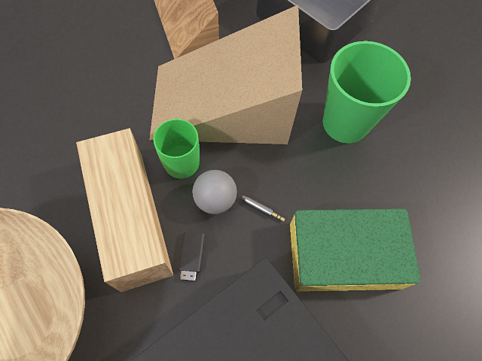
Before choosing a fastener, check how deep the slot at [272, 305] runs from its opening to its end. approx. 0.5 cm
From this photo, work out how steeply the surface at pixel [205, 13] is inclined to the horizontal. approx. 46°
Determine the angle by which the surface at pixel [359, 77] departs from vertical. approx. 7°
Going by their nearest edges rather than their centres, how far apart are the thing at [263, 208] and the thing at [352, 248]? approx. 0.6 cm
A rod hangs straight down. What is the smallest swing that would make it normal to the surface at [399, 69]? approx. 83°
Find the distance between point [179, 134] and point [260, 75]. approx. 10.1 cm
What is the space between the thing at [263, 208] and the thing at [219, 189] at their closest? approx. 0.9 cm
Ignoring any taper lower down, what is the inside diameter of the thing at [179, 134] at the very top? approx. 3.9 cm
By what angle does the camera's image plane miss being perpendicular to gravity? approx. 23°
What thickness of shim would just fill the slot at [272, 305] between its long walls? approx. 1.0 cm
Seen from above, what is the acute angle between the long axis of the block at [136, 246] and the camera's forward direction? approx. 22°
